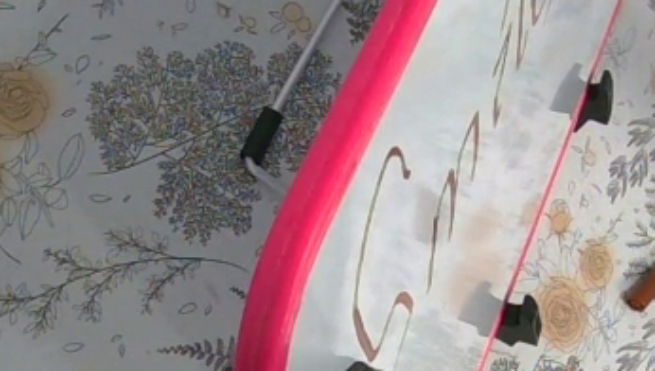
[request] Which one is closer up, the spot at (646,199) or the spot at (354,122)? Use a full sentence.
[reply] Between the spot at (354,122) and the spot at (646,199), the nearer to the camera turns out to be the spot at (354,122).
[request] Which one is closer up, the spot at (169,360) or the spot at (629,245)? Use a full sentence.
[reply] Between the spot at (629,245) and the spot at (169,360), the nearer to the camera turns out to be the spot at (169,360).
[request] In this picture, how far from the camera is the spot at (252,171) in cm? Use a full sentence.
[reply] The depth at the spot at (252,171) is 37.8 cm.
[request] The spot at (254,148) is how far from the camera in cm? Use a full sentence.
[reply] The spot at (254,148) is at a depth of 37.7 cm.
